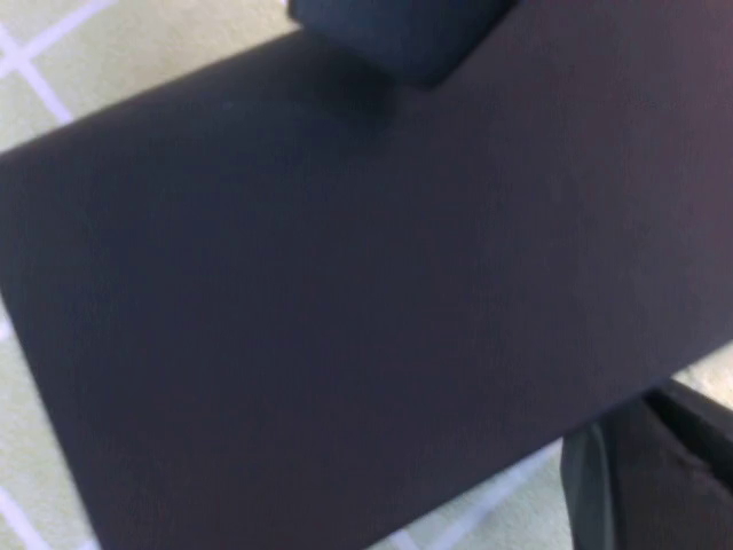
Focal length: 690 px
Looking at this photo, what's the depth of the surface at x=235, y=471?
0.091 m
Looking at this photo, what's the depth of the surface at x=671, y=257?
0.102 m
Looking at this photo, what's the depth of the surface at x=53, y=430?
0.090 m
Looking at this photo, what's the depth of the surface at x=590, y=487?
0.101 m
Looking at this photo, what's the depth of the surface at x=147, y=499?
0.090 m
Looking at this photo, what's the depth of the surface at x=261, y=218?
0.097 m
